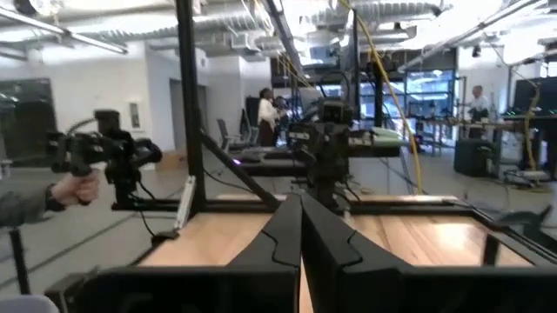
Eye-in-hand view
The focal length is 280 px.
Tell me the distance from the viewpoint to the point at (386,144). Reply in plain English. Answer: Looks like 1.03 meters.
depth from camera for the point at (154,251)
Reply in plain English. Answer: Looks like 0.59 meters.
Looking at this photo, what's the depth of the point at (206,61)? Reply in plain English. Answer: That's 5.54 meters.
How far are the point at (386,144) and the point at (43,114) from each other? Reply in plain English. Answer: About 6.05 meters, straight-line.
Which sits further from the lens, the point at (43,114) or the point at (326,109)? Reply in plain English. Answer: That's the point at (43,114).
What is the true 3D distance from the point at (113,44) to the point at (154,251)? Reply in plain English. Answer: About 5.50 meters apart.
